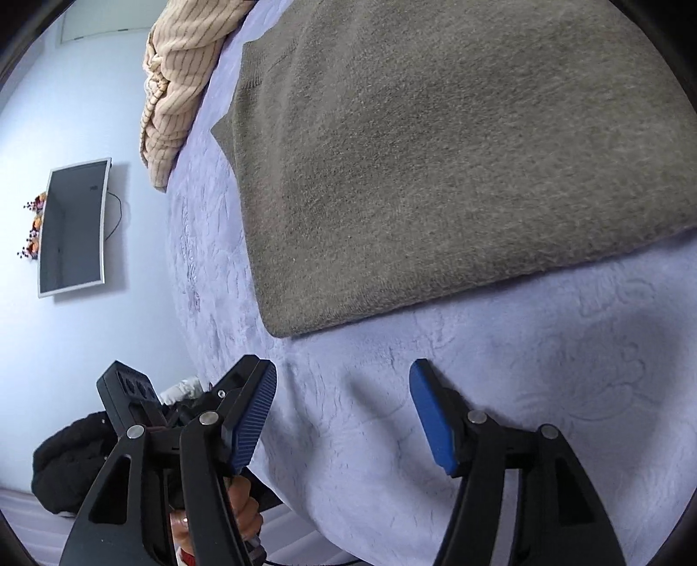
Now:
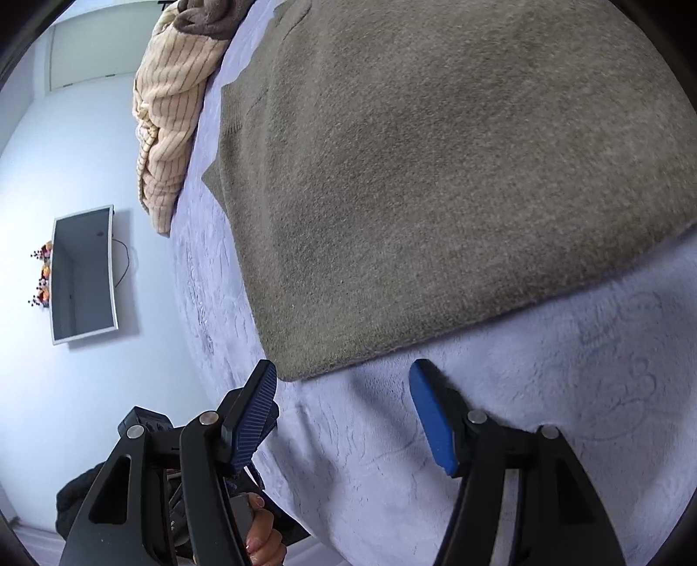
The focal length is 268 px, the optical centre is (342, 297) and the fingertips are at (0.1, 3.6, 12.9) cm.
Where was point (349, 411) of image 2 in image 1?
[339, 371]
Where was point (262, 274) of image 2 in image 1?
[265, 226]
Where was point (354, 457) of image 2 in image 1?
[338, 421]
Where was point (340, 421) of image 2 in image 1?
[328, 381]
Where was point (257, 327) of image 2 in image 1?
[253, 280]
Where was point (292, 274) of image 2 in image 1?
[298, 226]
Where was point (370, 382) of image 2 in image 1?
[364, 342]
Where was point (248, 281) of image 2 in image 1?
[250, 232]
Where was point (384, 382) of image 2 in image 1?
[378, 343]
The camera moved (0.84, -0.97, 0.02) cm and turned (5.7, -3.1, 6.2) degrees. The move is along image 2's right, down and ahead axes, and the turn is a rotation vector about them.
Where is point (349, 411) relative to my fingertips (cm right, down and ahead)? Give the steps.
In image 1: (339, 371)
Lens distortion: small
Corrected for the turn = (339, 371) rotated by (-5.7, 3.1, -6.2) degrees = (363, 400)
Disparity in x = 363 - 349 = 14 px
Pixels from centre = 363 - 342 = 21 px
Depth = (focal length × move right - pixels from centre × move ahead) / disparity = (268 × 0.84 - 21 × 0.02) / 14 = (225.12 - 0.42) / 14 = 224.7 / 14 = 16.1 cm
Right of the camera ≈ 0.4 cm
Down from the camera ≈ 7.3 cm
From the fingertips = (right, down, depth) - fingertips = (0.4, 7.3, 16.1) - (0.1, 3.6, 12.9) = (0.3, 3.7, 3.2) cm
Between the fingers? no
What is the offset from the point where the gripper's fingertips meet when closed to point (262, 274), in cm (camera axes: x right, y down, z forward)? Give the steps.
In image 1: (265, 226)
Lens distortion: too large to triangulate
Depth ≈ 17.5 cm
Right of the camera ≈ -5.4 cm
Down from the camera ≈ -1.5 cm
From the fingertips = (right, down, depth) - fingertips = (-5.4, -1.5, 17.5) - (0.1, 3.6, 12.9) = (-5.5, -5.1, 4.6) cm
Between the fingers? no
